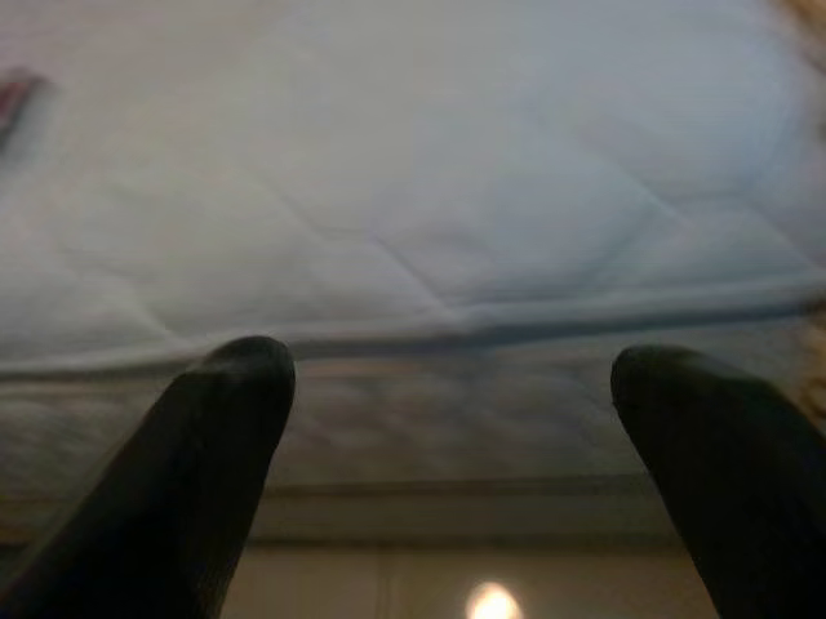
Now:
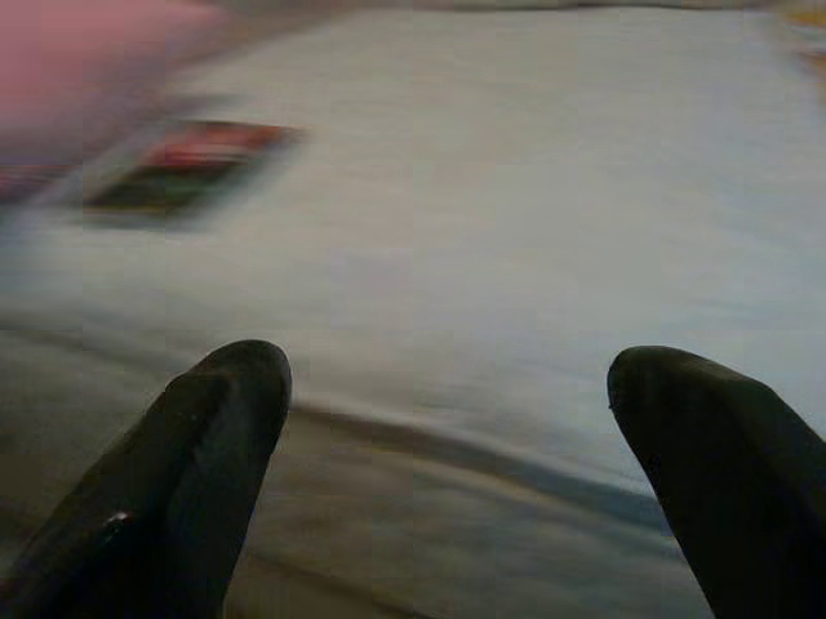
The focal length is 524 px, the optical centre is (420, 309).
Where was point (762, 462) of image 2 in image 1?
on the gripper
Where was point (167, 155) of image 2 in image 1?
out of view
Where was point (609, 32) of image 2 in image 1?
out of view
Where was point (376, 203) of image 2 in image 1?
[170, 113]
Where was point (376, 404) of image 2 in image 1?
[220, 322]
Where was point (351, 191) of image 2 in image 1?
[143, 110]
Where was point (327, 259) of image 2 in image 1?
[130, 194]
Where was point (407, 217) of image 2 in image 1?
[204, 118]
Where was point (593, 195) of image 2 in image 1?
[393, 23]
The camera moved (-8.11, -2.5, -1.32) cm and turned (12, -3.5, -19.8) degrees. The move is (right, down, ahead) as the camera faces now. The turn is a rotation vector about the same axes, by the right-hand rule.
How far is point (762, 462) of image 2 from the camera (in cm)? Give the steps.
Same point in image 1: it moves with the camera, so can't triangulate
Estimated depth: about 6.5 cm
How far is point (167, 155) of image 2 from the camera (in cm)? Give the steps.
Same point in image 1: out of view, so can't triangulate
Estimated depth: about 54.1 cm
